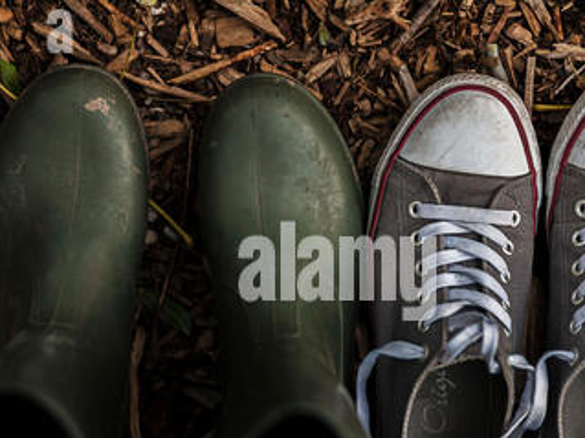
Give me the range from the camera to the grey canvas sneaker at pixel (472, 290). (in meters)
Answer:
0.666
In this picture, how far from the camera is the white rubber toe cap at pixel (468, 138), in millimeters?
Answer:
673
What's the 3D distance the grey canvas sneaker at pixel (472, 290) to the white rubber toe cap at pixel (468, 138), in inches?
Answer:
3.7
